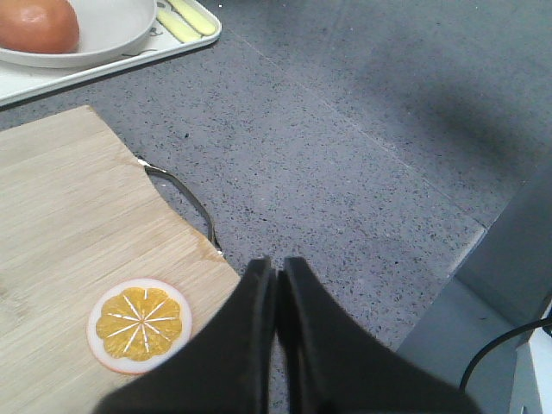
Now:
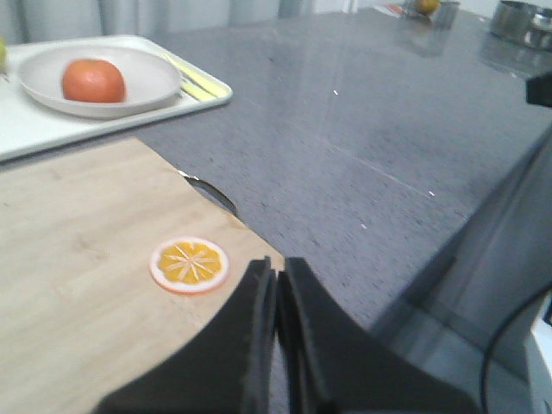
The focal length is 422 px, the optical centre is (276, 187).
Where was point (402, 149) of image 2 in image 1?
[424, 123]
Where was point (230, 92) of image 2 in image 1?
[218, 28]
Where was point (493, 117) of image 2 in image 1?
[535, 74]
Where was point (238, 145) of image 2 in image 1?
[222, 112]
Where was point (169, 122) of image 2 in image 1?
[137, 73]
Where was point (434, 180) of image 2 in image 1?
[457, 172]
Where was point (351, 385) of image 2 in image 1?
on the gripper
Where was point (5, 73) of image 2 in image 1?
out of view
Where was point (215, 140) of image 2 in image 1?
[194, 103]
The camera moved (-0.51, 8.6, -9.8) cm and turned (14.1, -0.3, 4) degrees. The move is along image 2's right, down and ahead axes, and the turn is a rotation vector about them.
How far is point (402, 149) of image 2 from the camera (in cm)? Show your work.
Same point in image 1: (424, 123)
Lens distortion: small
Without the rotation = (424, 123) rotated by (-14.1, 0.3, -4) degrees = (424, 217)
Disparity in y = 217 − 149 = 68 px
Pixels from centre = 217 − 187 = 30 px
Depth = (focal length × move down − pixels from centre × move ahead) / disparity = (422 × 8.6 − 30 × (-9.8)) / 68 = (3629.2 − (-294)) / 68 = 3923.2 / 68 = 57.7 cm
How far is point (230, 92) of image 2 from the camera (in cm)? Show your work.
Same point in image 1: (218, 28)
Lens distortion: small
Without the rotation = (218, 28) rotated by (-14.1, 0.3, -4) degrees = (217, 143)
Disparity in y = 143 − 92 = 51 px
Pixels from centre = 143 − 187 = -44 px
Depth = (focal length × move down − pixels from centre × move ahead) / disparity = (422 × 8.6 − (-44) × (-9.8)) / 51 = (3629.2 − 431.2) / 51 = 3198 / 51 = 62.7 cm
